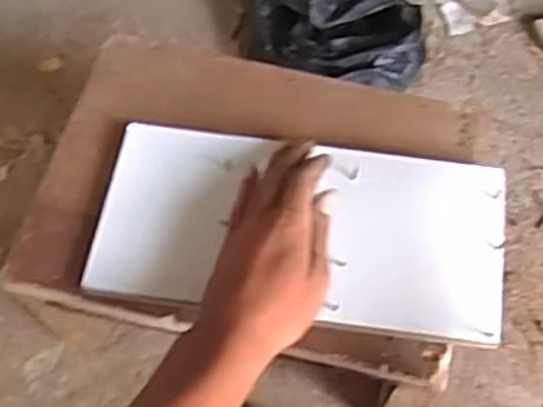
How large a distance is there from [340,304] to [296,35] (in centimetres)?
40.6

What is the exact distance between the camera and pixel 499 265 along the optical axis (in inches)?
20.83

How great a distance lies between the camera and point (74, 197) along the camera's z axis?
590 mm

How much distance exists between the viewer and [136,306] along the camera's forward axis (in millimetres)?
553

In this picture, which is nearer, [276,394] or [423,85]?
[276,394]

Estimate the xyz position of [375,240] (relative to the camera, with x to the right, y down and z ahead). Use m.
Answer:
(0.074, 0.026, 0.539)

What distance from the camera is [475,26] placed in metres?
0.89

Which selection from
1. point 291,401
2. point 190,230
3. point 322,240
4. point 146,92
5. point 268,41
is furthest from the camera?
point 268,41

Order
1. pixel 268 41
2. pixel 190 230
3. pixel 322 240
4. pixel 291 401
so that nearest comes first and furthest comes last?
pixel 322 240 < pixel 190 230 < pixel 291 401 < pixel 268 41

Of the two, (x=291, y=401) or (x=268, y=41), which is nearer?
(x=291, y=401)

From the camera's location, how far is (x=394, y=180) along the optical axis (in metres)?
0.56

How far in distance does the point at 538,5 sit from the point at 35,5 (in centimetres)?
60.9

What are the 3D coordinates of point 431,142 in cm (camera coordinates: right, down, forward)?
(12.6, -4.8, 59.1)

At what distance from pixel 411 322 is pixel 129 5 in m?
0.57

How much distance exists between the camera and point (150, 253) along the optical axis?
1.799 feet

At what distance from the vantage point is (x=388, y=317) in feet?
1.70

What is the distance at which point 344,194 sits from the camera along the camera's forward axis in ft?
1.81

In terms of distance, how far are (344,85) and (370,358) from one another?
22.2cm

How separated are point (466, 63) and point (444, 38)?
0.04 meters

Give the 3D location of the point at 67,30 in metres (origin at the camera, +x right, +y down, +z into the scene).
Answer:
(-0.238, -0.204, 0.901)

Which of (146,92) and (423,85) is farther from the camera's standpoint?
(423,85)

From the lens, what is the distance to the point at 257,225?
50.4 centimetres

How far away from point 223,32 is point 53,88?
20.3 centimetres
